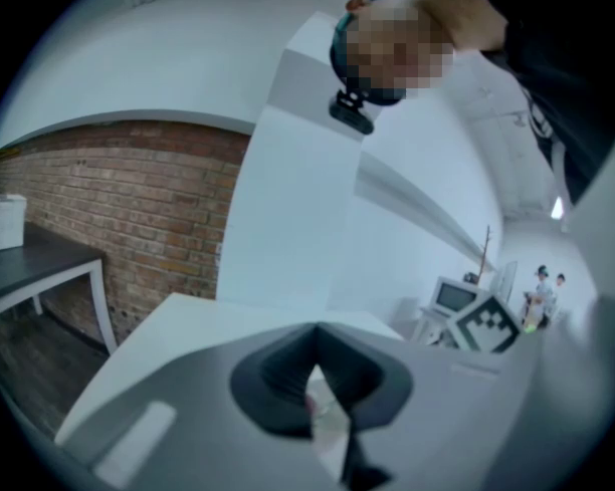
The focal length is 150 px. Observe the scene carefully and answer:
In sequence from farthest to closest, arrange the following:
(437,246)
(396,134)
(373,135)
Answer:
(437,246)
(396,134)
(373,135)

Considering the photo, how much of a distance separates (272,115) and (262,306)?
67.5cm

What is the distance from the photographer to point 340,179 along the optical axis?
533 mm

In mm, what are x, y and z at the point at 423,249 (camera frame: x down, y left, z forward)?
(31, -946, 1049)

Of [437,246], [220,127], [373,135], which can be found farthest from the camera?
[437,246]

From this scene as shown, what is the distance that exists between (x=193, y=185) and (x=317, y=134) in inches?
21.39

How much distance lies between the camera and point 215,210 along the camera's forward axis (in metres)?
0.585

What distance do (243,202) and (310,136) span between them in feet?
1.091

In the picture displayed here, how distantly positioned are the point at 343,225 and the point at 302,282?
0.261m

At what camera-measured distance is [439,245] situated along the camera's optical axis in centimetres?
114.3

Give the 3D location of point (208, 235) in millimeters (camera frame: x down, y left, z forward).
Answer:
(-44, 425, 590)

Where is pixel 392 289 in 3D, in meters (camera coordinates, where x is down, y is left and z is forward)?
(0.320, -0.611, 0.979)

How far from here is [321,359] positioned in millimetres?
96

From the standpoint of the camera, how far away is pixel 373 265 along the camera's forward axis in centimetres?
88.2

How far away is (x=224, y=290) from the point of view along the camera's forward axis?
0.462 meters

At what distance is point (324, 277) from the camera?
563 mm

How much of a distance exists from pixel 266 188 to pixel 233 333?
43.5cm

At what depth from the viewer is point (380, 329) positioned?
50.5 centimetres

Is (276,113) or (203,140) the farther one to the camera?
(203,140)

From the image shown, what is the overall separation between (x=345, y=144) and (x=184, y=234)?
0.761 metres

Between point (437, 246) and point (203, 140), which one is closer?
point (203, 140)

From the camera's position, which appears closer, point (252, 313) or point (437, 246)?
point (252, 313)

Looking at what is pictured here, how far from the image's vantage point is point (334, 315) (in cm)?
57.1
